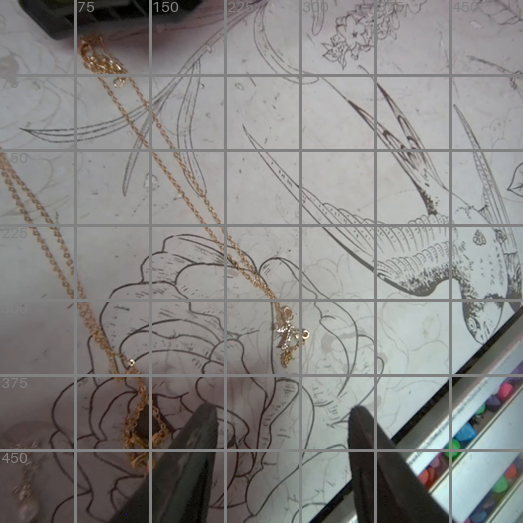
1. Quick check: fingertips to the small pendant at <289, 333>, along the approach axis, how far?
4.4 centimeters.
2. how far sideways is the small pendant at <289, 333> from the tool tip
0.2 centimeters right.
